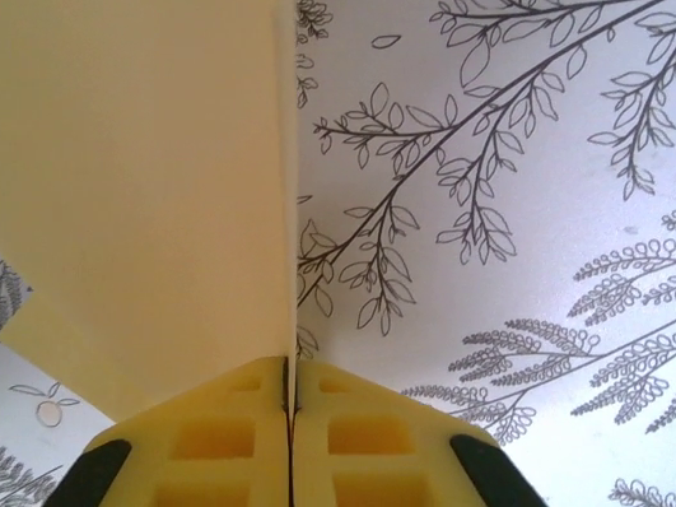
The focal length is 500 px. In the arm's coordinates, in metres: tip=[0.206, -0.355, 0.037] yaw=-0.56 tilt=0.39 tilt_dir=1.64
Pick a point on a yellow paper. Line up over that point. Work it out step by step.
Yellow paper: at (77, 61)
Spot straight below the gripper: (311, 337)
Gap right in the image ≈ -0.055 m
Gap up in the image ≈ 0.065 m
Image right, in the arm's axes = (cos(yaw), sin(yaw)) = (cos(-0.56), sin(-0.56)) = (0.847, -0.531)
Image up, in the arm's axes = (-sin(yaw), cos(yaw)) = (0.531, 0.847)
Move = gap right × image right + gap up × image up = -0.055 × (0.847, -0.531) + 0.065 × (0.531, 0.847) = (-0.012, 0.084) m
New position = tip + move = (0.206, -0.355) + (-0.012, 0.084) = (0.194, -0.271) m
Length of the move = √((-0.012)² + 0.084²) = 0.085 m
Lined up already (within 0.02 m)? 0.085 ≥ 0.02, so no
